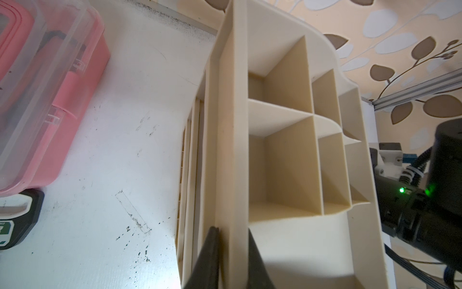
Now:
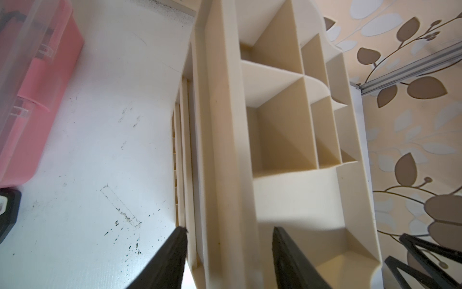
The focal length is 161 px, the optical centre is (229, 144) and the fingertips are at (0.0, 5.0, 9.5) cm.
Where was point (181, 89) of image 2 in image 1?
[193, 107]
